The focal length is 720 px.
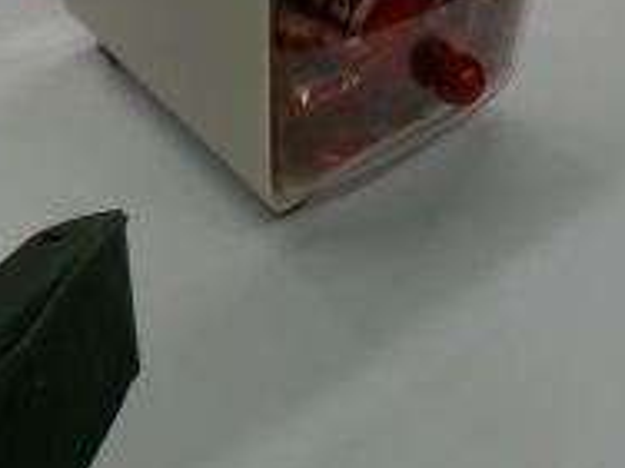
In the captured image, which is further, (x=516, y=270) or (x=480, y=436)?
(x=516, y=270)

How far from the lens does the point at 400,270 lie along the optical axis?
0.828 feet

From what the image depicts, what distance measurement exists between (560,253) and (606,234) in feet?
0.073

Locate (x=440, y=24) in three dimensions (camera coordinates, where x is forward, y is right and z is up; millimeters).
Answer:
(227, 41, 67)

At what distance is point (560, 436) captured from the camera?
212 mm

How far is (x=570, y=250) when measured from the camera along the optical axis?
25.9cm

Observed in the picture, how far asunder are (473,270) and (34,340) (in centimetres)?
19.8

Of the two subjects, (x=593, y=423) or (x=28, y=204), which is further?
(x=28, y=204)

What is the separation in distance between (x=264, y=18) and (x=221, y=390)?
4.33 inches

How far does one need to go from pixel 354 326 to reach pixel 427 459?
1.93 inches

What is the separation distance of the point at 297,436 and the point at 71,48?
8.64 inches

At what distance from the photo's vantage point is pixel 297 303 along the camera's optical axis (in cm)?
24.3

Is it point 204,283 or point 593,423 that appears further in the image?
point 204,283

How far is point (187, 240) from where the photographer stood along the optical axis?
260 millimetres

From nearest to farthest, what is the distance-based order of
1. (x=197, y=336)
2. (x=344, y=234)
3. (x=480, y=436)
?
(x=480, y=436) < (x=197, y=336) < (x=344, y=234)

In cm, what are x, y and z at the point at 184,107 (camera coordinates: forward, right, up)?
(26.5, -4.6, 4.6)

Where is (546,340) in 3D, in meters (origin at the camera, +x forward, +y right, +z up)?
(0.234, 0.077, -0.035)

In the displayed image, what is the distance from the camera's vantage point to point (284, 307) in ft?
0.794

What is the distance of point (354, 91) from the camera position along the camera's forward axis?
22.9 centimetres

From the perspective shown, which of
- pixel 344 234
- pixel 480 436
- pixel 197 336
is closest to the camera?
pixel 480 436

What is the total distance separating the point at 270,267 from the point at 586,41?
209 millimetres

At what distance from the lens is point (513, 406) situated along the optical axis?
0.218 metres

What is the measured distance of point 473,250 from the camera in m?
0.259
